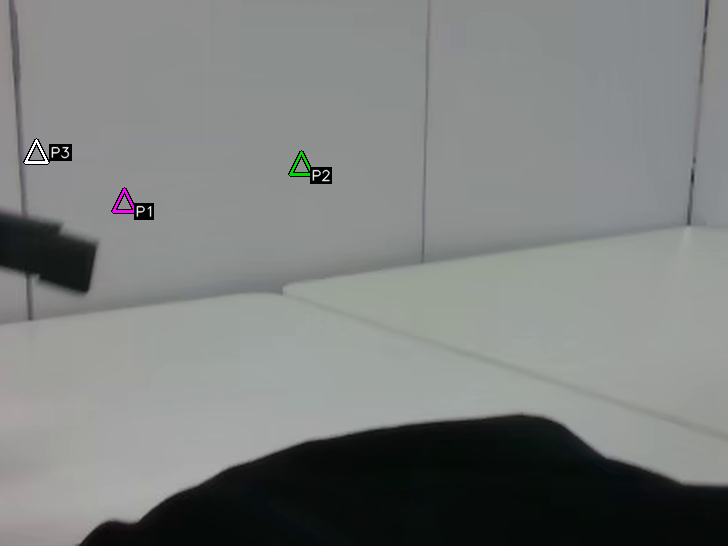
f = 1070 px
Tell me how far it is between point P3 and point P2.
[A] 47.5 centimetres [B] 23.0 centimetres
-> [B] 23.0 centimetres
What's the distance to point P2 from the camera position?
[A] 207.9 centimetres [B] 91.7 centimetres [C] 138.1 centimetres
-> [B] 91.7 centimetres
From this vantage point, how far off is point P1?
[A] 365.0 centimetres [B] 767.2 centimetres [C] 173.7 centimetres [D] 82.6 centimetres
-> [D] 82.6 centimetres
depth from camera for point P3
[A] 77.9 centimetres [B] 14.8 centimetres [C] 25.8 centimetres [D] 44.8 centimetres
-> [A] 77.9 centimetres
